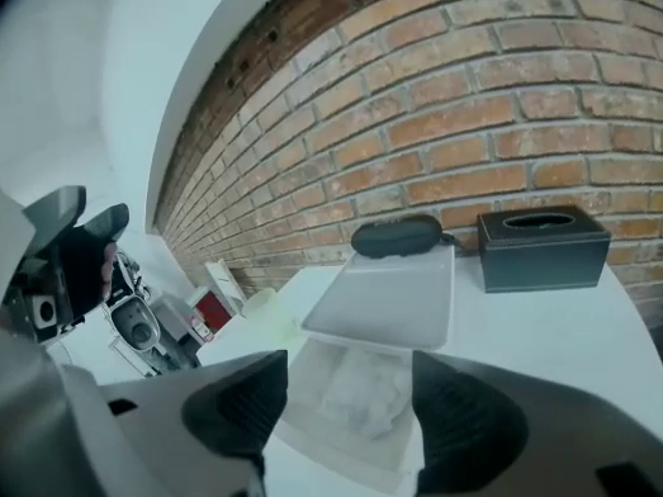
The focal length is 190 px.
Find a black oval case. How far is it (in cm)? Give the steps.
Pixel: (397, 233)
Endpoints: (353, 246), (441, 228)
Size in pixels = sqrt((441 - 353)^2 + (246 - 228)^2) = 90 px
True size ≈ 15.2 cm
Depth = focal length * true size / size in pixels = 190 * 15.2 / 90 = 32.1 cm
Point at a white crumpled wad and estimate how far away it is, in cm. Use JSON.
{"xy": [365, 398], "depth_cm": 19.1}
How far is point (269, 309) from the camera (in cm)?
33.6
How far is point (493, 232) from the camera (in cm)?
25.5
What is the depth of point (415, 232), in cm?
28.4
